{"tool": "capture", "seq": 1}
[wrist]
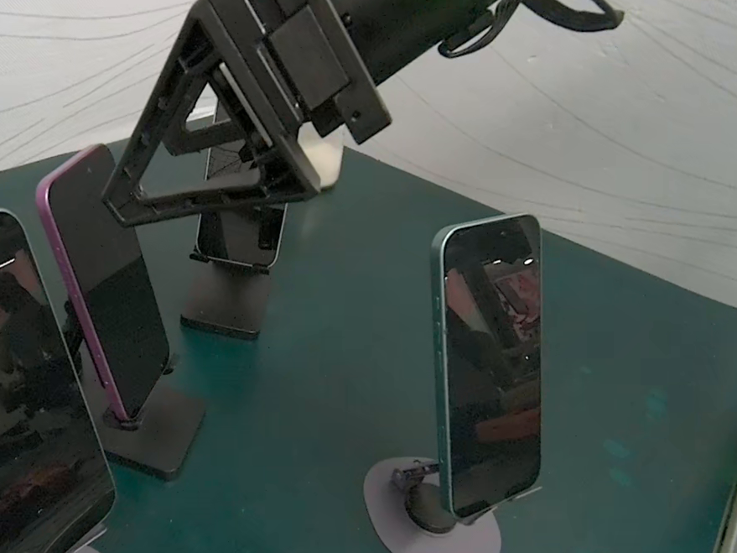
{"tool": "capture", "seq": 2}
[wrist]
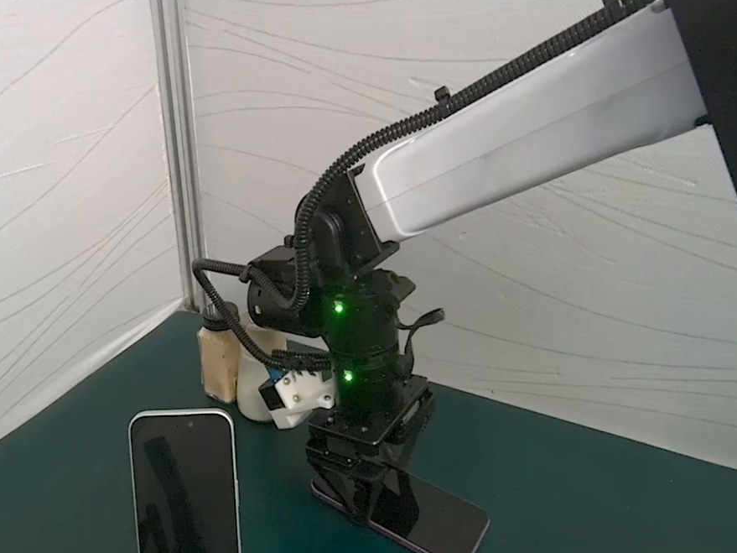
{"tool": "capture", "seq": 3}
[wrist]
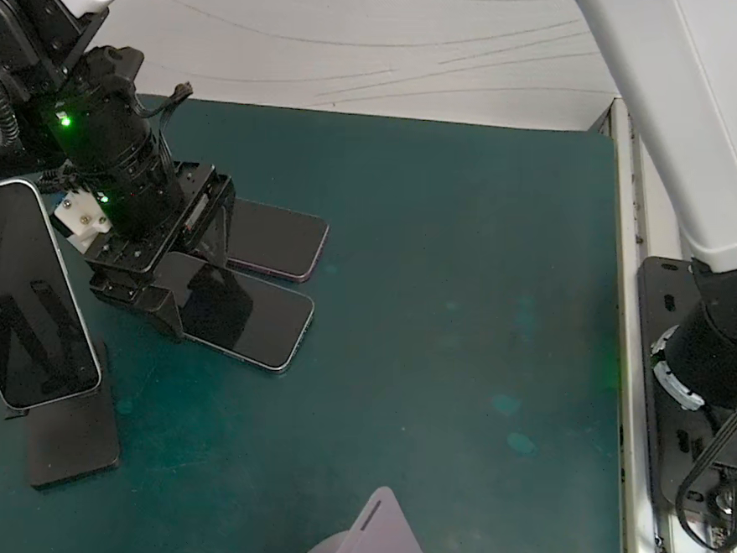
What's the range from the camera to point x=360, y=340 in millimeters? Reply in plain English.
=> About 462 millimetres.
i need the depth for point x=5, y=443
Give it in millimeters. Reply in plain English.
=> Estimated at 369 millimetres.
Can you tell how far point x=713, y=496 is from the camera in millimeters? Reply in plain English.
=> Close to 402 millimetres.
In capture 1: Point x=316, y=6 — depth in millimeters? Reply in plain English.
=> Maybe 183 millimetres.
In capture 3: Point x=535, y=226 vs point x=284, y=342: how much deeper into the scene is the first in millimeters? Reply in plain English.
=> Roughly 105 millimetres farther from the camera.
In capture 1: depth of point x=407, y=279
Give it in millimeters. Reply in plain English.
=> Close to 610 millimetres.
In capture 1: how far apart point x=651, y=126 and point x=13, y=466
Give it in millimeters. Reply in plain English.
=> About 737 millimetres, straight-line.
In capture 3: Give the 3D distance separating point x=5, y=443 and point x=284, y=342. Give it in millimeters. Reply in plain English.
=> That's roughly 233 millimetres.
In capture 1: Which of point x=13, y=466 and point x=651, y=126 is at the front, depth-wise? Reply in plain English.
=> Point x=13, y=466 is in front.
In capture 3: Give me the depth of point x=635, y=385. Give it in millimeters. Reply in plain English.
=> The depth is 459 millimetres.
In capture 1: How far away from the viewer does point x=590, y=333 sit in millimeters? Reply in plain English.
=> 607 millimetres from the camera.
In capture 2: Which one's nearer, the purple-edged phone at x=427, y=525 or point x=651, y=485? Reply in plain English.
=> The purple-edged phone at x=427, y=525 is in front.
